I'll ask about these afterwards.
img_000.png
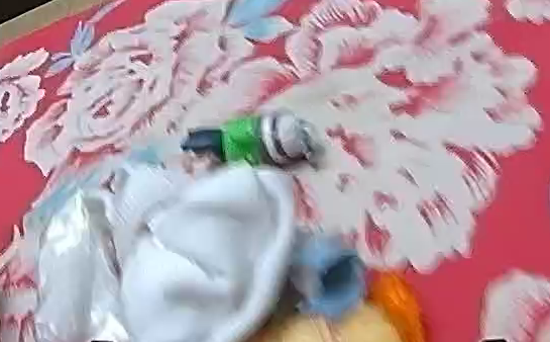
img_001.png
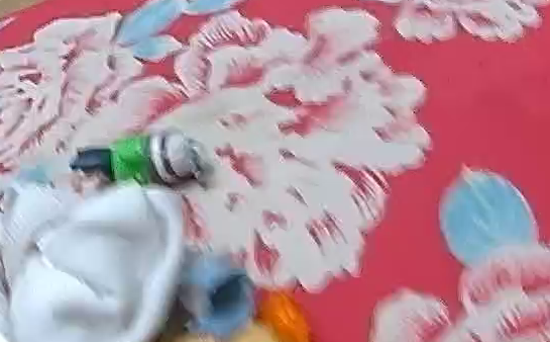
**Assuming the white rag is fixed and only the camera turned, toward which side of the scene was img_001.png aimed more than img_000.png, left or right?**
right

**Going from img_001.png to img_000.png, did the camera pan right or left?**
left

